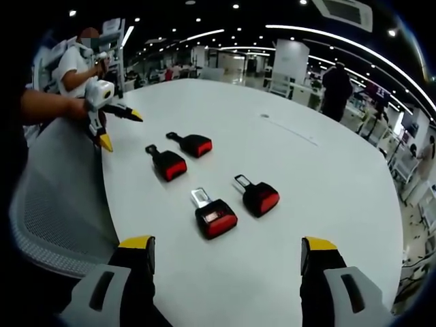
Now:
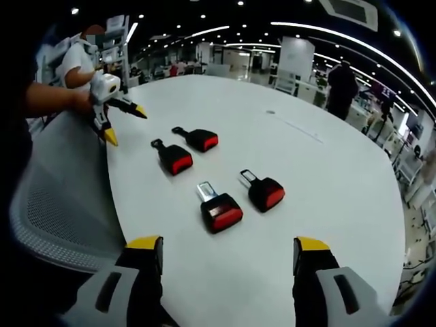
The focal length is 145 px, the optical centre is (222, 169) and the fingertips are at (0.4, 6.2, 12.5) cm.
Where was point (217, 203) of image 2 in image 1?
[212, 209]
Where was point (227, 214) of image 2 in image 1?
[221, 220]
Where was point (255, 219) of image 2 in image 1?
[250, 224]
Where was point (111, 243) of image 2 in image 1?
[107, 248]
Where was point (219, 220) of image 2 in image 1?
[214, 226]
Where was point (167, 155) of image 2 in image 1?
[161, 161]
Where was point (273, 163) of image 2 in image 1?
[268, 166]
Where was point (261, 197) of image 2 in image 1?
[256, 202]
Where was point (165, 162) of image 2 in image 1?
[159, 168]
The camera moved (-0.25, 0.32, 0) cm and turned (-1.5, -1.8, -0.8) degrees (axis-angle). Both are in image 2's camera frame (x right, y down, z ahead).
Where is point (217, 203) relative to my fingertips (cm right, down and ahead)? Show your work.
Same point in image 1: (212, 209)
Lens distortion: small
With the camera's turn undone = (212, 209) rotated by (1.5, 1.8, 0.8) degrees = (216, 205)
Parallax in y = 205 - 203 = 2 px, too small to triangulate
Estimated depth: about 20.5 cm
Right of the camera = (x - centre x) * depth / focal length = (217 - 222) * 20.5 / 145 = -0.7 cm
Down from the camera = (y - centre y) * depth / focal length = (203 - 169) * 20.5 / 145 = 4.8 cm
Offset = (right, down, depth) - fingertips = (-0.7, 4.8, 20.5) - (0.4, 6.2, 12.5) = (-1.1, -1.4, 8.0) cm
Between the fingers? no
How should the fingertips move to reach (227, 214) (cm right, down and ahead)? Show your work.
Same point in image 1: (221, 220)
Lens distortion: small
With the camera's turn undone = (221, 220) rotated by (1.5, 1.8, 0.8) degrees = (225, 216)
Parallax in x = 225 - 227 = -2 px, too small to triangulate
Estimated depth: about 19.6 cm
Right of the camera: about 0.7 cm
Down from the camera: about 6.3 cm
Offset = (right, down, depth) - fingertips = (0.7, 6.3, 19.6) - (0.4, 6.2, 12.5) = (0.3, 0.1, 7.1) cm
Between the fingers? no
